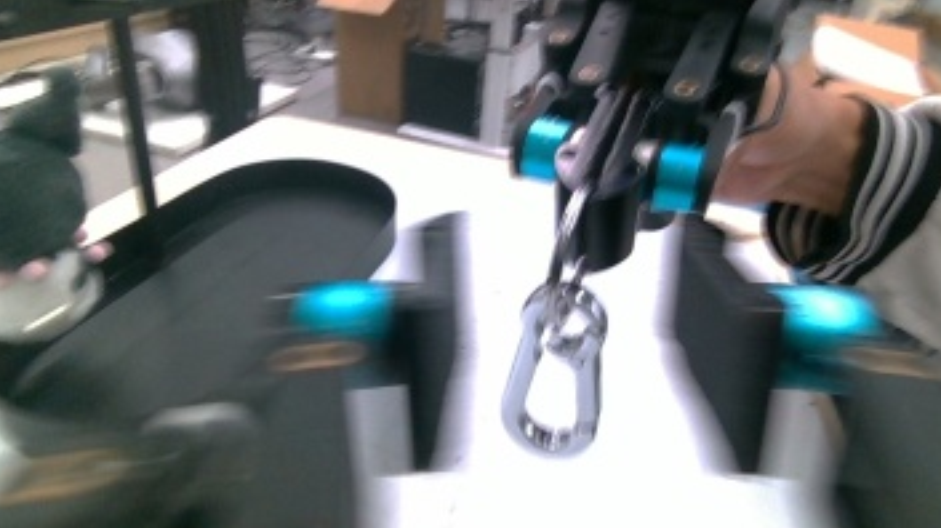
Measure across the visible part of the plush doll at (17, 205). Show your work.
True size ≈ 10.4 cm
Edge pixels: (8, 118), (31, 338)
Size in pixels = √((31 - 8)² + (338 - 118)²) = 221 px
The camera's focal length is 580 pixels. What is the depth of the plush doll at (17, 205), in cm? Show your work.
Distance from the camera = focal length × true size / size in pixels = 580 × 10.4 / 221 = 27.3 cm
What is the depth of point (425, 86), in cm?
211.2
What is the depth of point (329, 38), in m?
3.060
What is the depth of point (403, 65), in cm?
209.5
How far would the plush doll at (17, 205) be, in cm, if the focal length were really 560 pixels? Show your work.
Distance from the camera = focal length × true size / size in pixels = 560 × 10.4 / 221 = 26.4 cm
